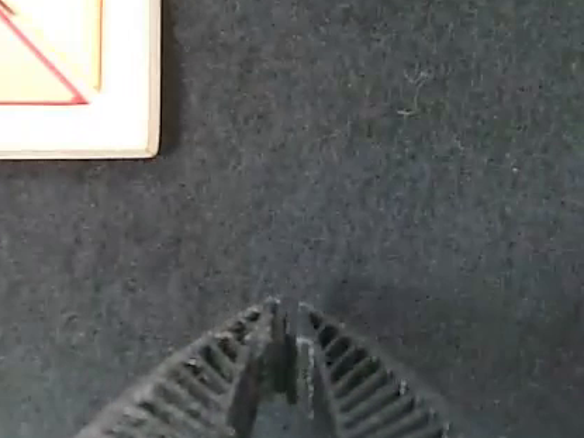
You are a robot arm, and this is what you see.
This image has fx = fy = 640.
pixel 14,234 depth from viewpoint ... 0.145 m
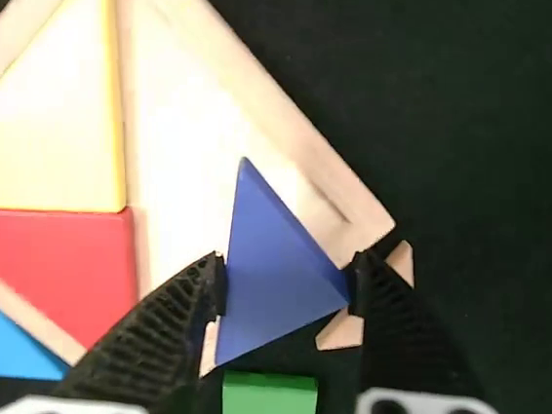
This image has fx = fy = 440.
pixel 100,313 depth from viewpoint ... 0.154 m
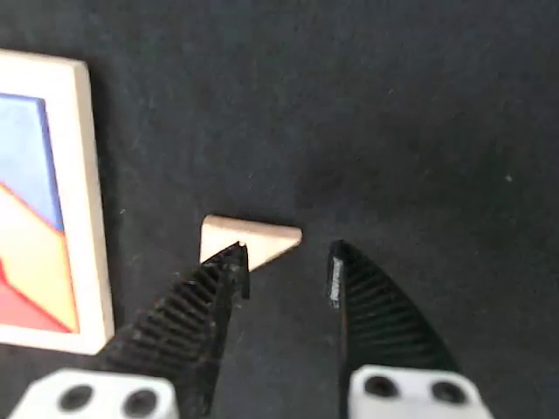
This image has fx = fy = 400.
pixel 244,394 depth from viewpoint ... 0.193 m
